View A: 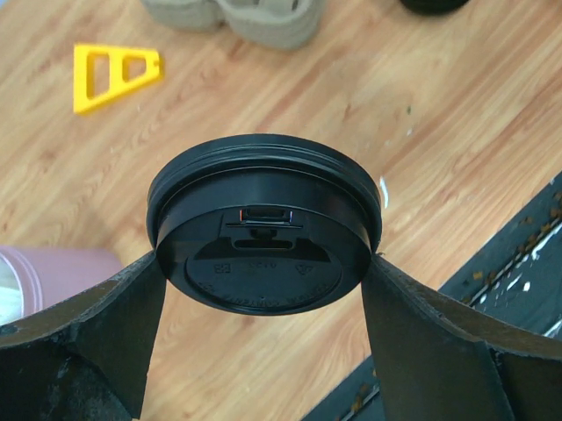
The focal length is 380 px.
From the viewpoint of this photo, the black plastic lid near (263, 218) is 11 cm away.
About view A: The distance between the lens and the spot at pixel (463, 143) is 41 cm.
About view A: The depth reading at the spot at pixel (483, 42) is 42 cm.
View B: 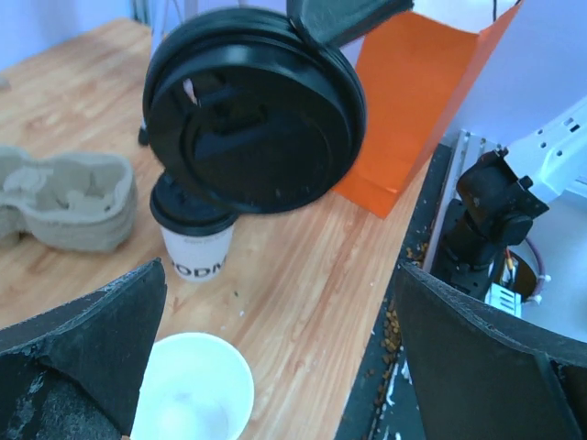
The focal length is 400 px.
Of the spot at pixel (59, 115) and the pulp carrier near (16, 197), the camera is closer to the pulp carrier near (16, 197).
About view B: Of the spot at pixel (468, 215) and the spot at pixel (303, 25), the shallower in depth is the spot at pixel (303, 25).
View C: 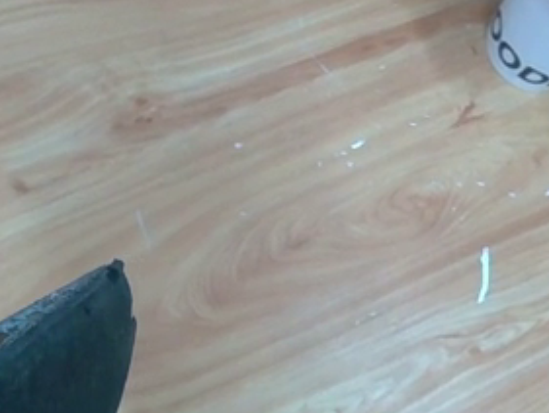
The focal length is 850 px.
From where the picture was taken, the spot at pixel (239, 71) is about 50 cm away.
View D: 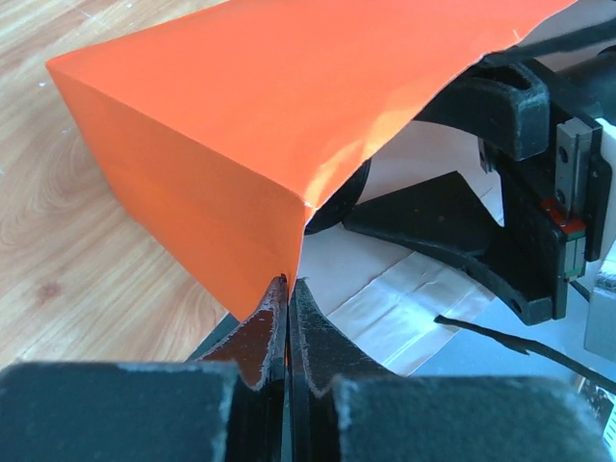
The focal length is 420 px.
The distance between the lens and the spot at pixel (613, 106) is 16 cm.
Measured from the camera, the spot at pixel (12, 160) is 30 cm away.
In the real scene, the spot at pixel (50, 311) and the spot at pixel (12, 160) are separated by 12 cm, point to point.
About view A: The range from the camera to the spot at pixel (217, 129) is 46 cm.
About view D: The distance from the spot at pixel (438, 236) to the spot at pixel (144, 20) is 31 cm.
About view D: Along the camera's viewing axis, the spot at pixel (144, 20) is 36 cm out.
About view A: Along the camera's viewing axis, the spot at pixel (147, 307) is 12 cm out.
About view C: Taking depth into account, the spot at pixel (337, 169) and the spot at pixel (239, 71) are 8 cm apart.
